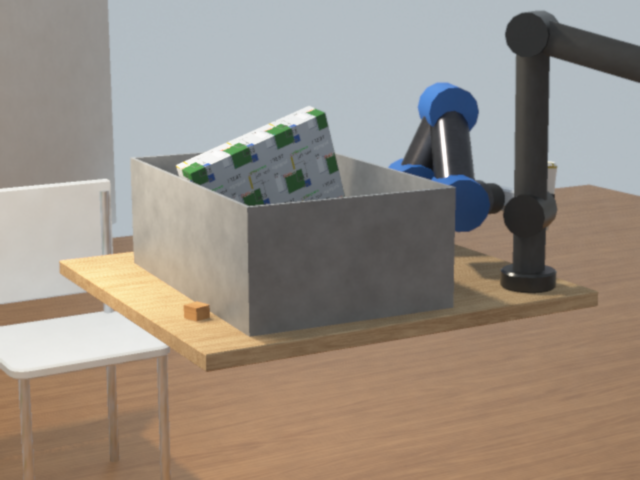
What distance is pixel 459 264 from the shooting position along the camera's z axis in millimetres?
2671

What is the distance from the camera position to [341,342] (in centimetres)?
219.7

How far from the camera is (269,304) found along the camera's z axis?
2177mm

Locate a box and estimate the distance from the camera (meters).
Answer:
(272, 163), 2.470 meters

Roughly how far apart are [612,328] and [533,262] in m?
2.920

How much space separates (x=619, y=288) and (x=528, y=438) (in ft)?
6.501

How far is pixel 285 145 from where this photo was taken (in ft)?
8.115

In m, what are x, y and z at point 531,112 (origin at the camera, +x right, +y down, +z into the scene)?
(0.388, -0.234, 2.389)

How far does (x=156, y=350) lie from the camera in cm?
345.4

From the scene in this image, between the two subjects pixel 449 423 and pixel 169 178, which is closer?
pixel 169 178

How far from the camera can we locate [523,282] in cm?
243.6

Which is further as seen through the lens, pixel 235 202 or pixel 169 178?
pixel 169 178

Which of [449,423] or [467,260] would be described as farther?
[449,423]

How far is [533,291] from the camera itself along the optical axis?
2437 mm

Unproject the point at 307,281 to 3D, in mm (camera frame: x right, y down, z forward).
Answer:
(-21, 70, 2201)

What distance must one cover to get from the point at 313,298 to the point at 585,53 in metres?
0.654

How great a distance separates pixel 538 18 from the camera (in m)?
2.335

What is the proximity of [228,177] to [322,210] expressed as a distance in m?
0.304
